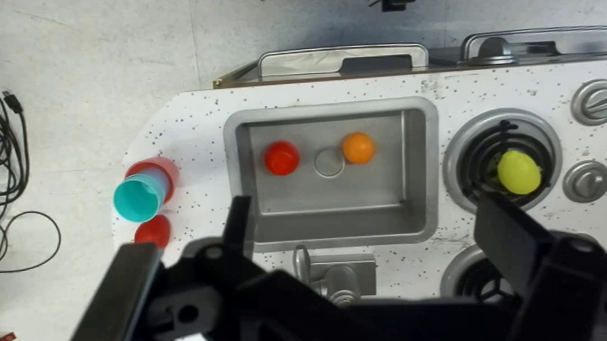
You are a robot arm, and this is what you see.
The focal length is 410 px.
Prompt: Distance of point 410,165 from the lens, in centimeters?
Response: 55.0 cm

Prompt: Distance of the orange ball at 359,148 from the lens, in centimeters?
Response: 53.1 cm

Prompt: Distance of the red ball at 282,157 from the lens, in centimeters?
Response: 53.4 cm

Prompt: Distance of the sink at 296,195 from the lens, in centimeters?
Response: 57.9 cm

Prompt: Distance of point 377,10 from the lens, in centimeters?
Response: 100.9 cm

